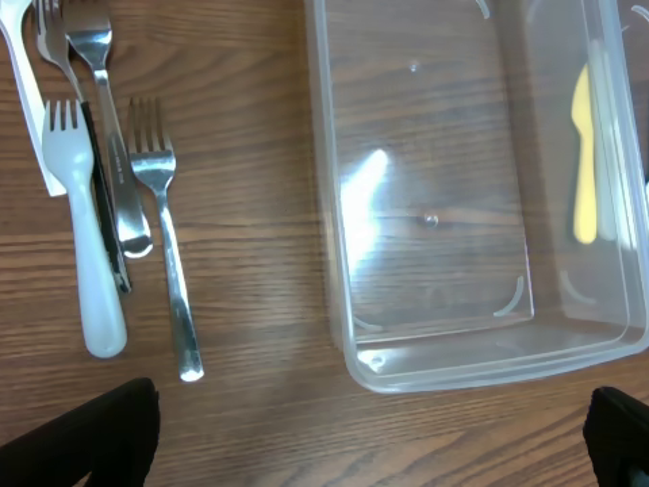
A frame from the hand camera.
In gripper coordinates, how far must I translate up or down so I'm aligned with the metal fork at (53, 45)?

Up: 6.5 cm

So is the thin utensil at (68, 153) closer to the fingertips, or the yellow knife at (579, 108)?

The thin utensil

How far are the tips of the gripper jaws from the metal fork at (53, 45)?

Approx. 30.5 cm

